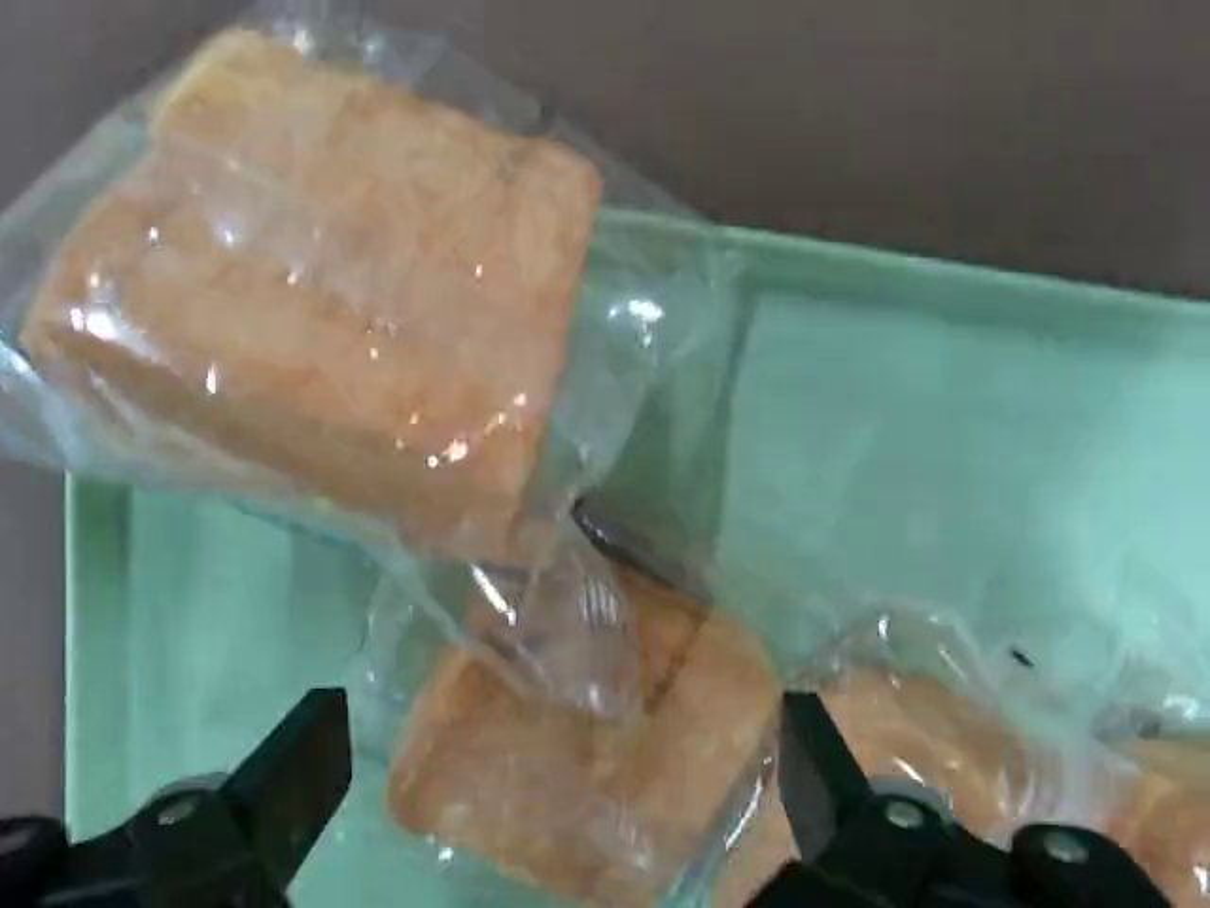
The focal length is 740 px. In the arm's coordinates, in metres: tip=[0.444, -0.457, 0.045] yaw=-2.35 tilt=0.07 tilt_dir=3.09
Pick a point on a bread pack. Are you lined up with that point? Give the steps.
Bread pack: pixel (585, 757)
Spot straight below the gripper: (569, 692)
Offset right in the image ≈ 0.003 m
Offset up in the image ≈ -0.014 m
Image right, in the arm's axes = (cos(yaw), sin(yaw)) = (cos(-2.35), sin(-2.35)) = (-0.703, -0.711)
Image up, in the arm's axes = (-sin(yaw), cos(yaw)) = (0.711, -0.703)
Move = offset right · image right + offset up · image up = 0.003 · (-0.703, -0.711) + (-0.014) · (0.711, -0.703) = (-0.012, 0.008) m
New position = tip + move = (0.444, -0.457) + (-0.012, 0.008) = (0.432, -0.449) m
Length of the move = √((-0.012)² + 0.008²) = 0.014 m
Lined up (within 0.02 m)? 0.014 < 0.02, so yes
